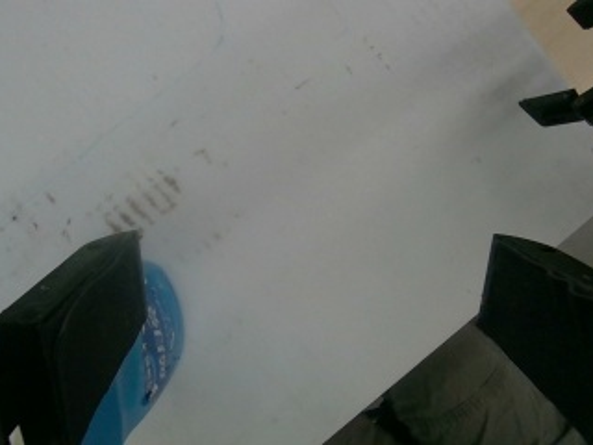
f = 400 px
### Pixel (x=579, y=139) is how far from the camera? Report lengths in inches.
14.0 in

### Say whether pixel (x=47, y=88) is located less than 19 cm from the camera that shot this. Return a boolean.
false

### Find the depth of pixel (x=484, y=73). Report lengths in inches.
13.6 in

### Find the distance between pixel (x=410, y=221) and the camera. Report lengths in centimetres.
33.7 cm

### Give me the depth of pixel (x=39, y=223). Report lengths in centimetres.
30.0 cm

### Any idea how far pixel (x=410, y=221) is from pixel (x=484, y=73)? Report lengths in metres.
0.140 m

